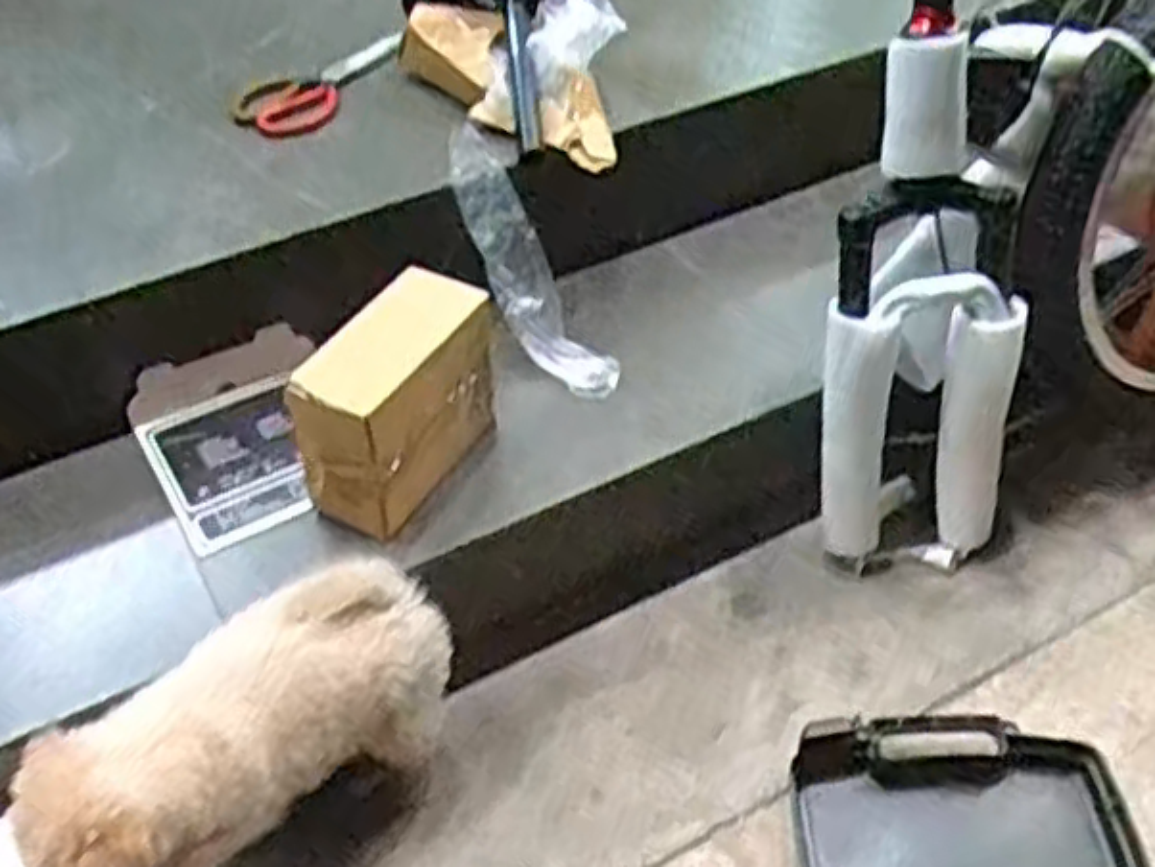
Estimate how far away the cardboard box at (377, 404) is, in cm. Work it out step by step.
Endpoints: (489, 293), (309, 495)
Physical span ≈ 23.1 cm
Apparent span = √((489 - 309)² + (495 - 293)²) = 271 px
Focal length ≈ 1170 px
Depth = focal length · physical span / apparent span = 1170 · 23.1 / 271 = 99.7 cm
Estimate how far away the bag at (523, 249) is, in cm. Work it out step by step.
Endpoints: (459, 126), (587, 396)
Physical span ≈ 28.7 cm
Apparent span = √((587 - 459)² + (396 - 126)²) = 299 px
Depth = focal length · physical span / apparent span = 1170 · 28.7 / 299 = 112.3 cm
